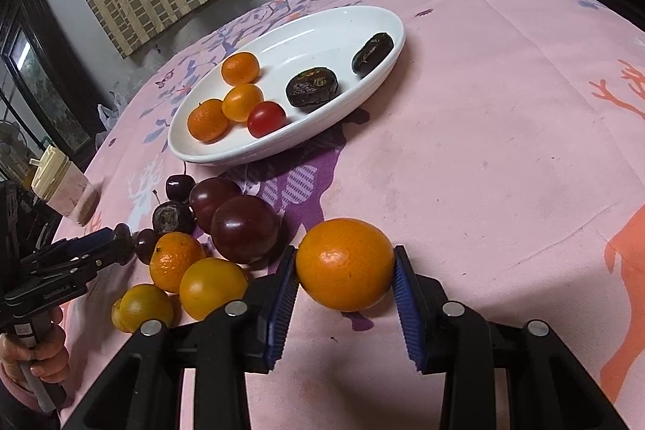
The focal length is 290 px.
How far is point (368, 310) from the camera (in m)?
0.125
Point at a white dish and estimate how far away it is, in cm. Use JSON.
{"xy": [325, 40], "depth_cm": 31.8}
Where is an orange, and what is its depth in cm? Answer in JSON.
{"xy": [345, 271], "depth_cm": 9.9}
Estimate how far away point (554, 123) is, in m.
0.143
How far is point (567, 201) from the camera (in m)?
0.114
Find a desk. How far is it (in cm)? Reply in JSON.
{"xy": [510, 189], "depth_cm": 13.3}
